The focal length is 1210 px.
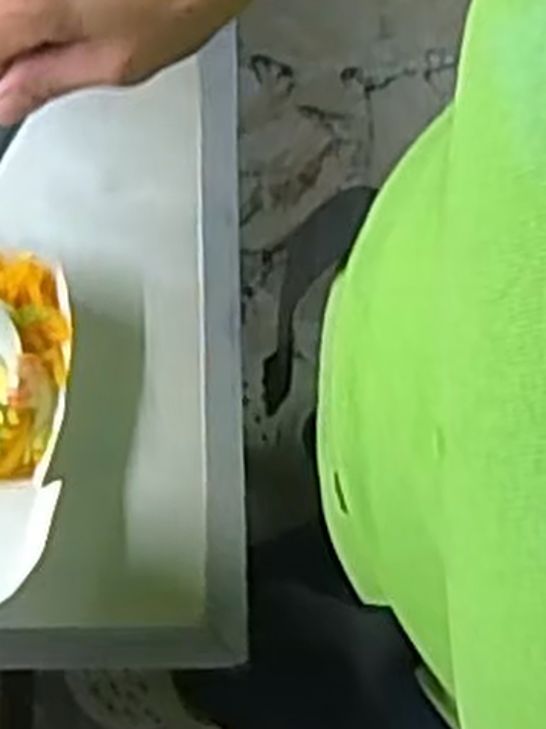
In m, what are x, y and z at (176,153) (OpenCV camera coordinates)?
(-0.049, -0.107, 0.609)

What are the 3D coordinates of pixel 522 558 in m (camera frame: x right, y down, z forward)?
(0.048, 0.037, 0.249)

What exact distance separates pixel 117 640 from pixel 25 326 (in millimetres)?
149

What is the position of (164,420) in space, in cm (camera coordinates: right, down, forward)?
(-5.4, 2.7, 59.7)

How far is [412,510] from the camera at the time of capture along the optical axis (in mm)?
344

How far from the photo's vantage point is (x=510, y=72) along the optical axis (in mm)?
265

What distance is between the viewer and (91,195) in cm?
59.4

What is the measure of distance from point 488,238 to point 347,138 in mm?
1092

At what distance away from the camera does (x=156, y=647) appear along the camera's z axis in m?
0.565

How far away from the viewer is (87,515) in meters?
0.580

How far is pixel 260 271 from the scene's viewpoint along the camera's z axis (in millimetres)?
1257

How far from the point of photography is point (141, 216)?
0.603 meters

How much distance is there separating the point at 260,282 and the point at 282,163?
0.546 feet

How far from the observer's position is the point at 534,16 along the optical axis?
10.21 inches

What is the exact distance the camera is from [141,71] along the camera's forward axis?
416 millimetres
